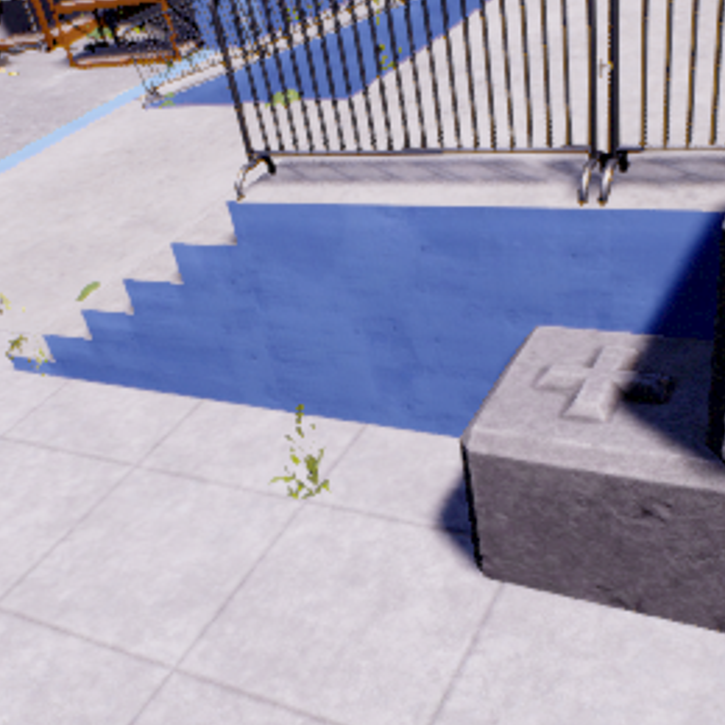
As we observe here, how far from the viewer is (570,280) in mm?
4310

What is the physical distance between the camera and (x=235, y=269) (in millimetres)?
5261

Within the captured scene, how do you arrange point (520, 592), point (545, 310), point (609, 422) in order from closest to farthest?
point (609, 422) < point (520, 592) < point (545, 310)

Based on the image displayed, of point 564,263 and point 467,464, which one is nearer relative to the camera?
point 467,464

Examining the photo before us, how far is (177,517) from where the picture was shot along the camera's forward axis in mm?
4976

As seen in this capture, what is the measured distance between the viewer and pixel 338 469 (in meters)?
5.10

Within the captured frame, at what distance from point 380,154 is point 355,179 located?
0.97 feet

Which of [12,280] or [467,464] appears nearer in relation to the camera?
[467,464]

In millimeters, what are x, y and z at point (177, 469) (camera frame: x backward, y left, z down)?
(-5377, 1137, 676)

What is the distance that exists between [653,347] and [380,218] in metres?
1.48

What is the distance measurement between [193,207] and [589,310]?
240 inches

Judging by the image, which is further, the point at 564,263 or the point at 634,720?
the point at 564,263

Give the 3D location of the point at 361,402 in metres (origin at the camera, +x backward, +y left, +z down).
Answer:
(-5.37, 0.01, 0.27)

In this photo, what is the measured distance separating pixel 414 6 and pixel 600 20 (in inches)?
182

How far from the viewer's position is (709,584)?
3.57 metres

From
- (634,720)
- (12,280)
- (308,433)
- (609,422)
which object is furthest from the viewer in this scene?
(12,280)

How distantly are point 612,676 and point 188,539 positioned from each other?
2353 millimetres

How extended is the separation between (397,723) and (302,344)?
245 centimetres

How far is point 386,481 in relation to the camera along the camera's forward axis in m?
4.93

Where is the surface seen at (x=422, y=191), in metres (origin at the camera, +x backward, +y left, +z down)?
(-4.63, -0.29, -0.83)

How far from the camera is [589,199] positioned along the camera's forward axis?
417 cm

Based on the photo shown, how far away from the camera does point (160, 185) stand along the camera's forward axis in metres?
10.4

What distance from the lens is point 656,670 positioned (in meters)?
3.56
